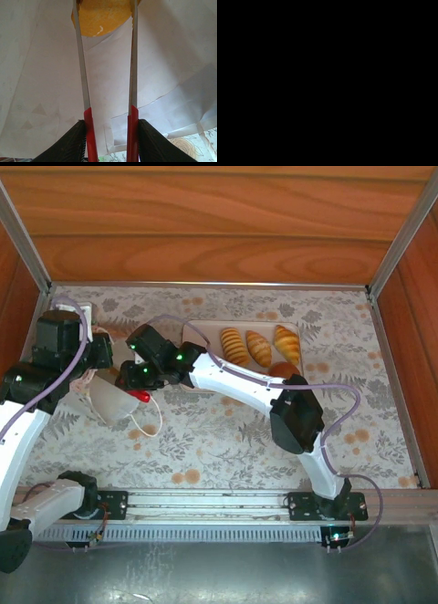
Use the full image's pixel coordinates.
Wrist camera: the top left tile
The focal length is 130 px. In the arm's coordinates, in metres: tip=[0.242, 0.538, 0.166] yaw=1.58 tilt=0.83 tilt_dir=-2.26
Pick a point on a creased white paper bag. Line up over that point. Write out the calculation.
Creased white paper bag: pixel (162, 60)
Spot straight below the gripper: (171, 102)
Error right in the image: about -0.009 m
Error up in the image: about 0.068 m
Image right, in the arm's axes = (cos(yaw), sin(yaw)) = (cos(1.58), sin(1.58)) = (-0.009, 1.000)
Image up, in the arm's axes = (-sin(yaw), cos(yaw)) = (-1.000, -0.009)
Move = error right * image right + error up * image up = -0.009 * (-0.009, 1.000) + 0.068 * (-1.000, -0.009) = (-0.068, -0.010) m
New position = tip + move = (0.242, 0.538) + (-0.068, -0.010) = (0.174, 0.528) m
Length of the move = sqrt((-0.068)^2 + (-0.010)^2) = 0.069 m
Lined up before the move (within 0.02 m)? 0.069 >= 0.02, so no
